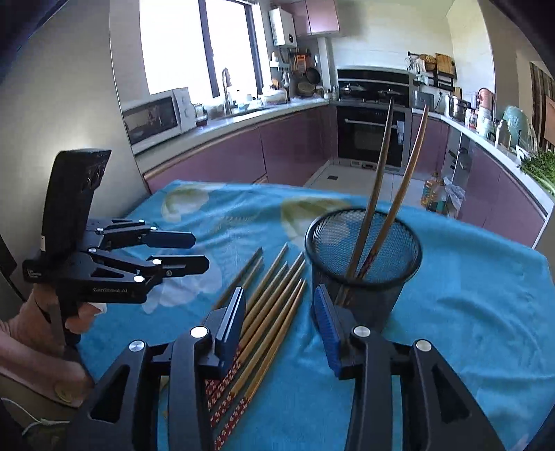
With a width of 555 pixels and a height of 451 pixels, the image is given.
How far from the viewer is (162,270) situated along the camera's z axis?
0.485 ft

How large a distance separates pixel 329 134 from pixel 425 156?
1.108 metres

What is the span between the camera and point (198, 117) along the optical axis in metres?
1.079

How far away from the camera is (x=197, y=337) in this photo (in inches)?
2.75

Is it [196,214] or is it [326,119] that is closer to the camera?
[196,214]

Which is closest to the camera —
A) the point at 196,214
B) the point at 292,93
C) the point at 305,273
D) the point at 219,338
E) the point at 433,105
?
the point at 219,338

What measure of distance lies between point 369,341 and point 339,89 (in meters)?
2.730

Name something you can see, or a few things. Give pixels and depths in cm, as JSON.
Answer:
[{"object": "microwave", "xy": [156, 118], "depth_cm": 71.8}]

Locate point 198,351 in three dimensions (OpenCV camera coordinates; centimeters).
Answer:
(-2.9, 4.1, 6.6)

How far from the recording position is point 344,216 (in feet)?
0.574

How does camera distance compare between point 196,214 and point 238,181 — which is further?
point 238,181

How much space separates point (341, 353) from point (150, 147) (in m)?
1.046

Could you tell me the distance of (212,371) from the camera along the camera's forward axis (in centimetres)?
6.2

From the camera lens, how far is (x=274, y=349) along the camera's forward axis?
0.179 metres

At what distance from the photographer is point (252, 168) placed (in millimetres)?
1115

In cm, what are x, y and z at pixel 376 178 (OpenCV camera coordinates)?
(8.2, -5.2, 16.0)

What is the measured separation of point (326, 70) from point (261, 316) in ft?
9.662

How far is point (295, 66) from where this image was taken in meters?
1.988
